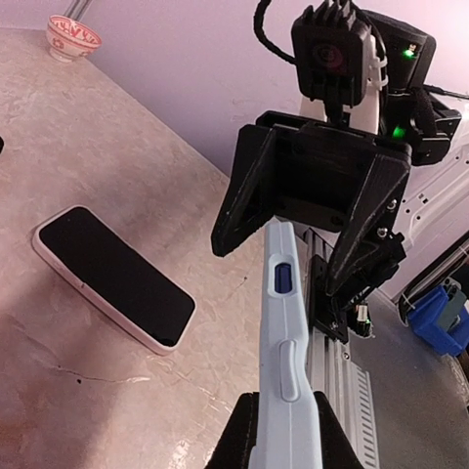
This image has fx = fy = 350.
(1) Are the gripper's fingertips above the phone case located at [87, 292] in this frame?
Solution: No
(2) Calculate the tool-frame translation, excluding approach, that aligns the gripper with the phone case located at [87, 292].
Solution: Left 0.146 m and down 0.056 m
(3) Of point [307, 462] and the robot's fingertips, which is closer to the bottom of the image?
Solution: Point [307, 462]
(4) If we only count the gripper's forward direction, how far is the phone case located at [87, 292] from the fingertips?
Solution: 0.131 m
